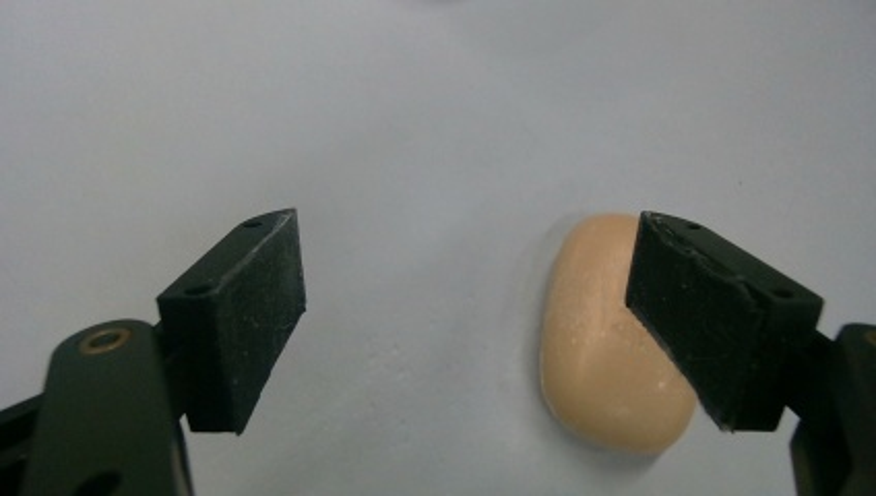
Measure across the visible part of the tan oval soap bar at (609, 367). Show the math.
True span ≈ 8.0 cm
Endpoints: (567, 239), (637, 451)
Apparent span = √((637 - 567)² + (451 - 239)²) = 223 px
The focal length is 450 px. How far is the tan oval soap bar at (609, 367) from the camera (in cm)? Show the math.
Depth = focal length × true span / apparent span = 450 × 8.0 / 223 = 16.1 cm
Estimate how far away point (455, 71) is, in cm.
24.3
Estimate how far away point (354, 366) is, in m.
0.169
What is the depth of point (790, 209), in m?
0.218
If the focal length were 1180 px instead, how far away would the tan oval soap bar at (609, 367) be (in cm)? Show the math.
Depth = focal length × true span / apparent span = 1180 × 8.0 / 223 = 42.3 cm
